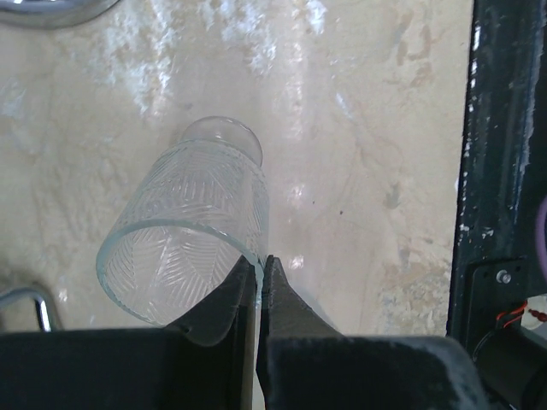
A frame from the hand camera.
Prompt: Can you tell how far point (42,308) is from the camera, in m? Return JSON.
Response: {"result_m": 0.228}

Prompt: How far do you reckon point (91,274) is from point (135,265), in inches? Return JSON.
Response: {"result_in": 4.5}

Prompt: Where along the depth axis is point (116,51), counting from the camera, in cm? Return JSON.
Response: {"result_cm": 21.5}

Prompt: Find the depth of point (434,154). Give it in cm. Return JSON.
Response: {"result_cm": 29.4}

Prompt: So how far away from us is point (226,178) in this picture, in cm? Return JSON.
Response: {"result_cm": 15.3}

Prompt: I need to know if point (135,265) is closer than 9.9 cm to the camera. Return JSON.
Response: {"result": false}

